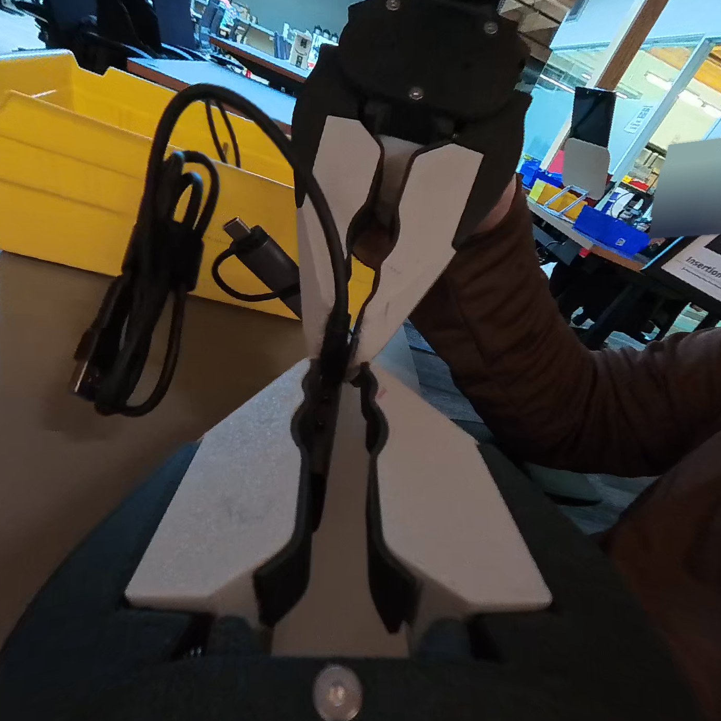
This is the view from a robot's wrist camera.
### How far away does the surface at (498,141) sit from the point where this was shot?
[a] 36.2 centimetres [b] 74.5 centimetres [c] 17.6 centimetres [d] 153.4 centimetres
[c]

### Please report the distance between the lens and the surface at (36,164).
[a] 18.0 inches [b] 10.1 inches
[b]

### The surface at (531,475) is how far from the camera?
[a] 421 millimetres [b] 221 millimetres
[a]

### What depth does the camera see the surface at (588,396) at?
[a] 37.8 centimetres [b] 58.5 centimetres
[a]

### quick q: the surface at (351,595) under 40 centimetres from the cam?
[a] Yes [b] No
[a]

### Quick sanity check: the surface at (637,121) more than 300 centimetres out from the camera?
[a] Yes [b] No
[a]

